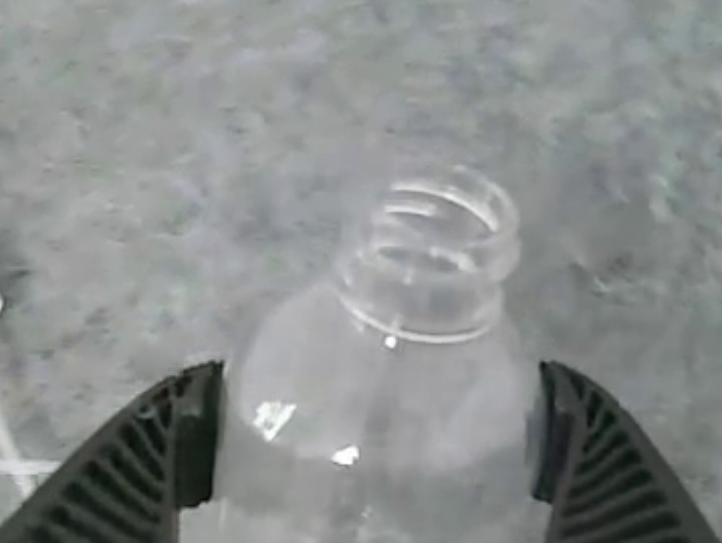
Prompt: What depth would a depth sensor at the camera report for pixel column 535, row 15?
Options: 9.0 cm | 19.5 cm | 28.7 cm | 13.2 cm
Response: 28.7 cm

Prompt: In terms of distance to the camera, which is greater: pixel column 17, row 309 or pixel column 616, row 471?
Options: pixel column 616, row 471 | pixel column 17, row 309
Response: pixel column 17, row 309

Prompt: What depth would a depth sensor at the camera report for pixel column 466, row 112?
Options: 27.9 cm | 39.1 cm
Response: 27.9 cm

Prompt: Pixel column 287, row 150: more than 40 cm from the lens or not?
Options: No | Yes
Response: No

Prompt: Tell me the distance from the viewpoint to pixel column 676, row 352.
Options: 15.9 cm | 24.8 cm | 10.2 cm
Response: 24.8 cm

